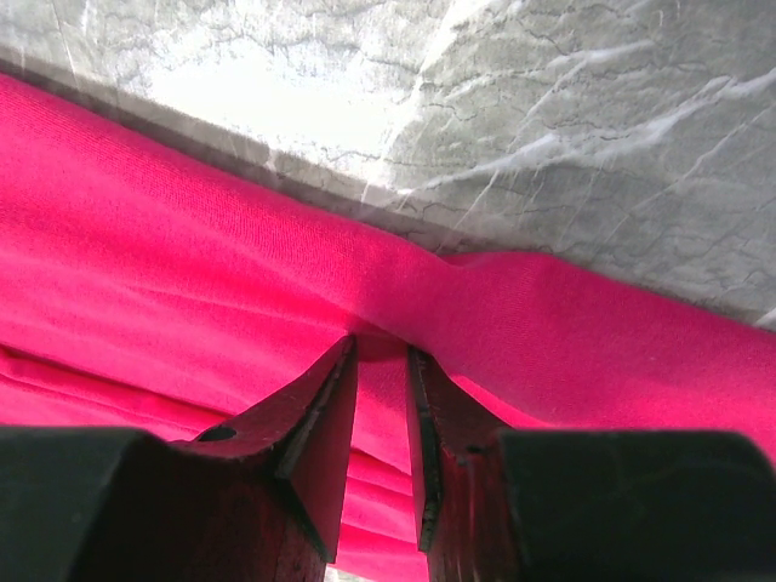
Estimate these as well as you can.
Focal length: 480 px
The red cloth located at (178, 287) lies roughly 6.3 cm from the fingertips.
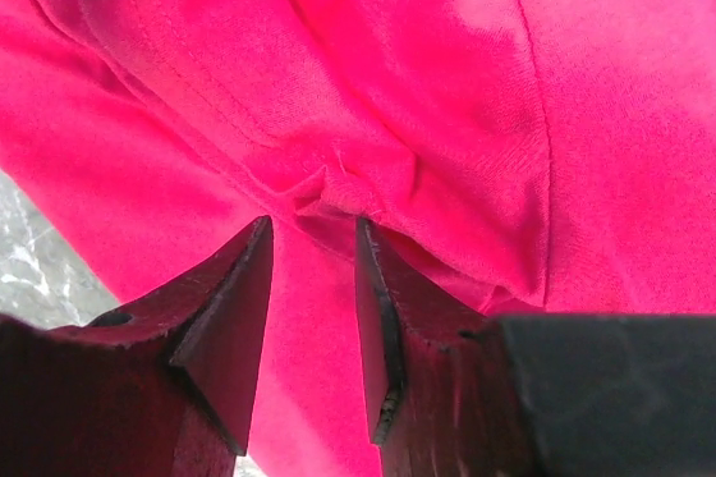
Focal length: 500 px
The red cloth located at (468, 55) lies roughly 6.6 cm from the fingertips.
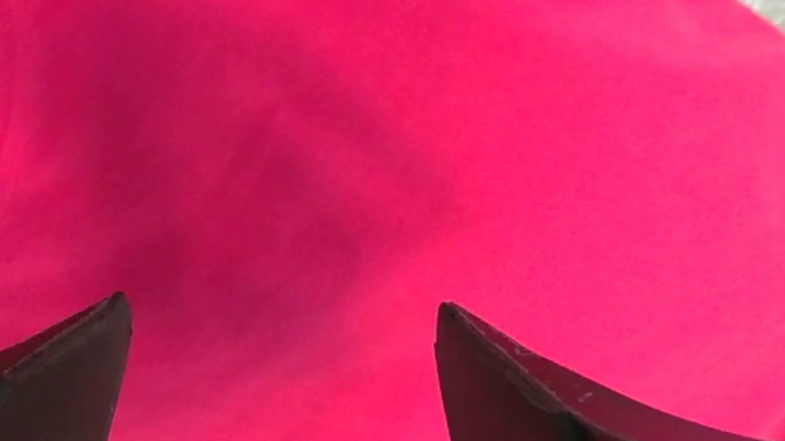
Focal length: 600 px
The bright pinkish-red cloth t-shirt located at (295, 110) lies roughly 8.5 cm from the fingertips.
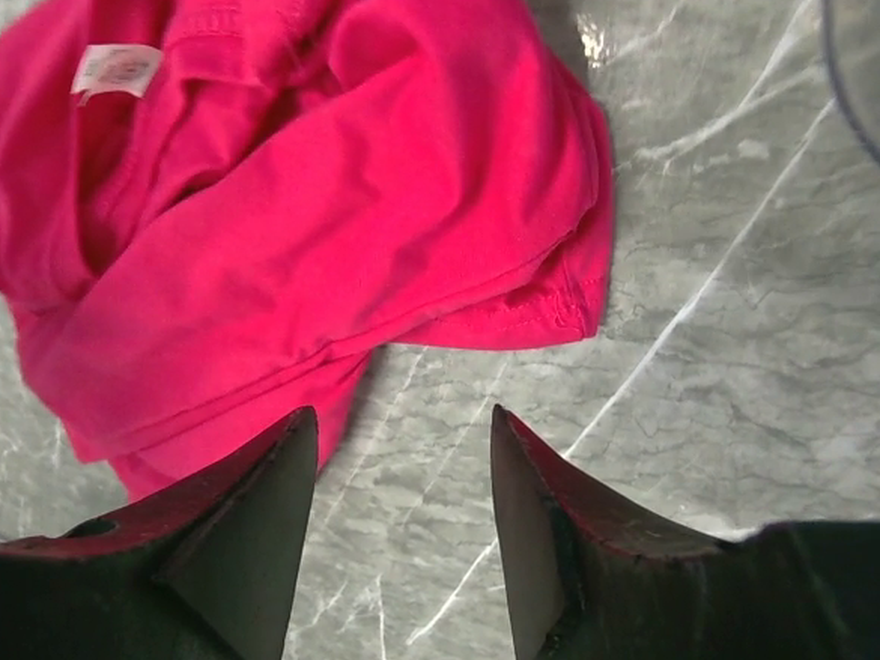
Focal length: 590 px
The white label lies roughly 19.6 cm from the fingertips.
